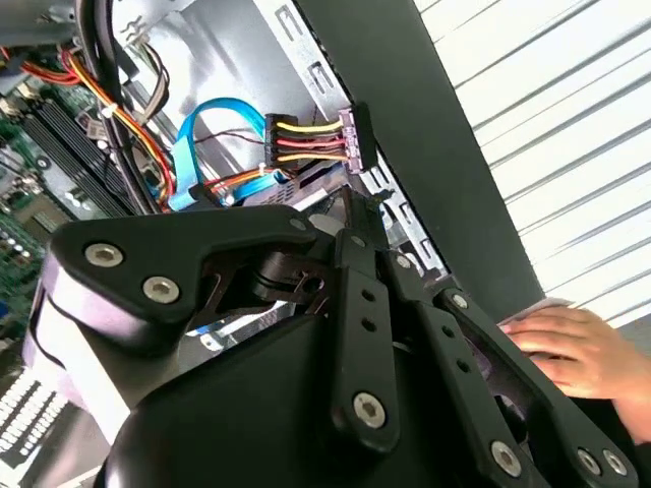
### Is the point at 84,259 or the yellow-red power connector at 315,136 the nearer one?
The point at 84,259

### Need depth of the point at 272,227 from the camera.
10.5 centimeters

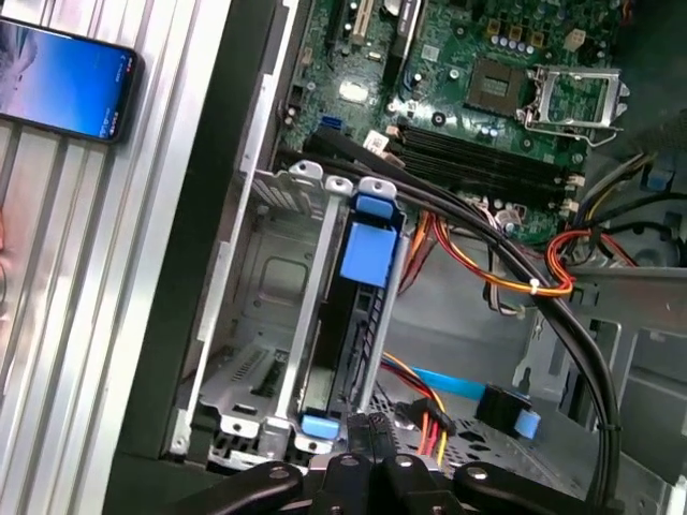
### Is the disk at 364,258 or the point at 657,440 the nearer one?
The disk at 364,258

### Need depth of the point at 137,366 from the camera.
17.7 centimeters

